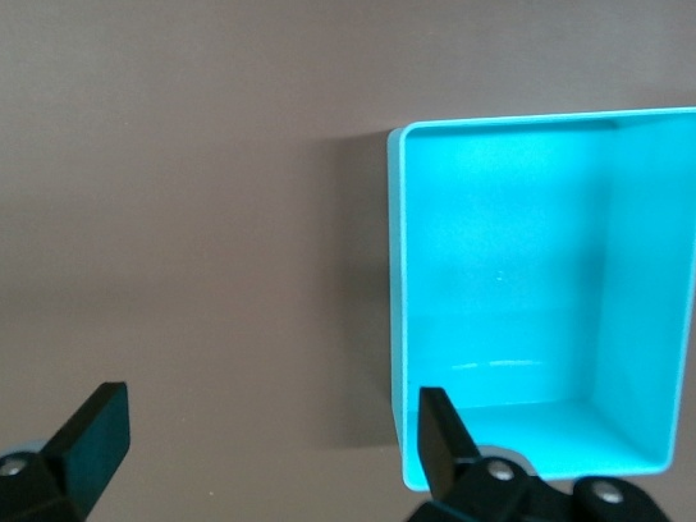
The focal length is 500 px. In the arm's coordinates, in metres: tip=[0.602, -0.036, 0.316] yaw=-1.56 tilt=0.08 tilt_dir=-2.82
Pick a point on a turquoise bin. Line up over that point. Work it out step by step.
Turquoise bin: at (656, 293)
Going straight down, the gripper lands at: (287, 216)
Error right in the picture ≈ 0.331 m
Error up in the picture ≈ -0.066 m
Picture right, in the arm's axes = (cos(yaw), sin(yaw)) = (cos(-1.56), sin(-1.56)) = (0.011, -1.000)
Picture up, in the arm's axes = (-sin(yaw), cos(yaw)) = (1.000, 0.011)
Move = error right * picture right + error up * picture up = 0.331 * (0.011, -1.000) + (-0.066) * (1.000, 0.011) = (-0.062, -0.332) m
Goal = tip + move = (0.602, -0.036) + (-0.062, -0.332) = (0.540, -0.368) m
Distance to move = sqrt((-0.062)^2 + (-0.332)^2) = 0.338 m
Lined up already (within 0.02 m)? 0.338 >= 0.02, so no
